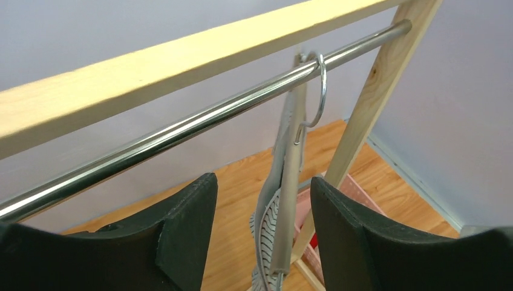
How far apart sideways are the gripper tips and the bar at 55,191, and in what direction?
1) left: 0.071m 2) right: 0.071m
1) left: 0.071m
